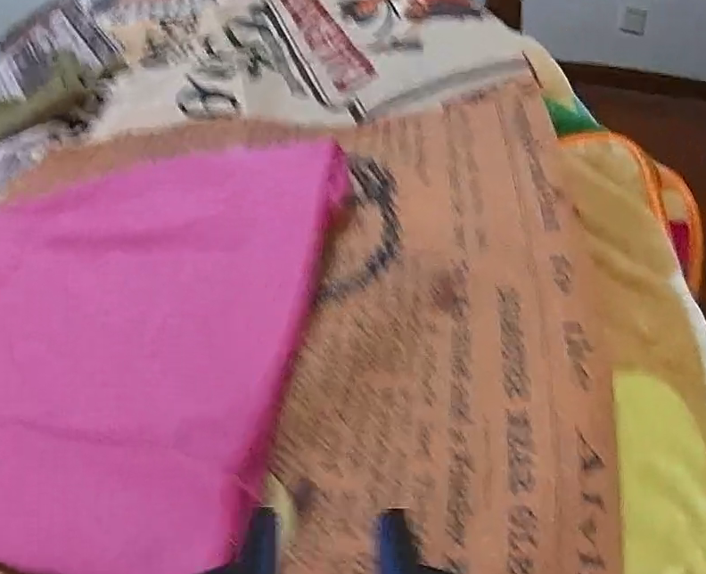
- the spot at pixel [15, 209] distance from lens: 29.9 cm.
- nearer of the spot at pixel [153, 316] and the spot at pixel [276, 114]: The spot at pixel [153, 316].
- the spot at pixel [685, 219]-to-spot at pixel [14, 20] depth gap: 105.8 cm.
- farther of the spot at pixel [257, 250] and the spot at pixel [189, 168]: The spot at pixel [189, 168].
